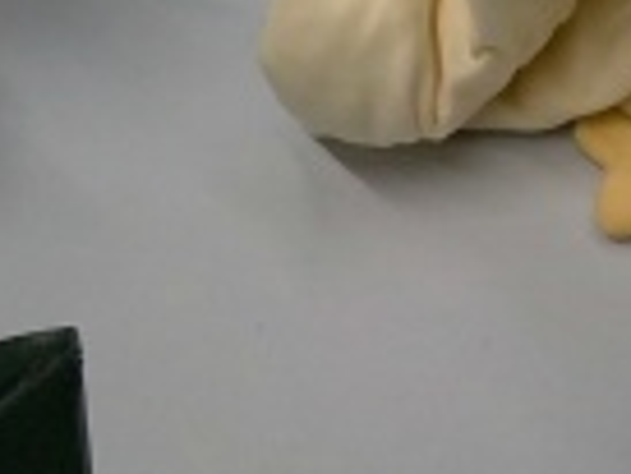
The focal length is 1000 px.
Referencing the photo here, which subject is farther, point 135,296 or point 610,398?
point 135,296

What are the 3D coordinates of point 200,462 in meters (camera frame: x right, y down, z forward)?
(-0.022, 0.046, 0.207)

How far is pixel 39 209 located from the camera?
0.288 metres

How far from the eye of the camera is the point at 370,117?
0.765ft

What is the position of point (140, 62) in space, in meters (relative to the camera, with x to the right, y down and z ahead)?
(-0.054, -0.055, 0.335)

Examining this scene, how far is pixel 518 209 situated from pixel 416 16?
5.1 centimetres

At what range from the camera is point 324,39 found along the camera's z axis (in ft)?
0.755

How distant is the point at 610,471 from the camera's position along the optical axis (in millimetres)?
178

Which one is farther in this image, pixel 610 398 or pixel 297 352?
pixel 297 352

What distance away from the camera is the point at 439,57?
22.8 centimetres

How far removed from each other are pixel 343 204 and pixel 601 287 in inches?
2.85

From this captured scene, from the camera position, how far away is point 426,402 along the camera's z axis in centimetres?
20.2

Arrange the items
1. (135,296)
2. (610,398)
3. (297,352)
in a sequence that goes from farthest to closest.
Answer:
(135,296), (297,352), (610,398)

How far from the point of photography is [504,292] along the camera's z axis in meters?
0.218

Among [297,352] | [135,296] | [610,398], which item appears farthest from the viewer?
[135,296]

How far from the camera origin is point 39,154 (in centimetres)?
31.0

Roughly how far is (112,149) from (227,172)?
0.135ft

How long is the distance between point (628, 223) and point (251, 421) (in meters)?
0.092

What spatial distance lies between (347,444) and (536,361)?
0.138 feet

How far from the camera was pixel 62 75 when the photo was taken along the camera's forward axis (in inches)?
13.41

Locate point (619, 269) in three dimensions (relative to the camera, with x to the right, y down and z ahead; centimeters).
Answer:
(6.7, 0.7, 21.4)

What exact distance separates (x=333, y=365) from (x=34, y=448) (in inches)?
5.72
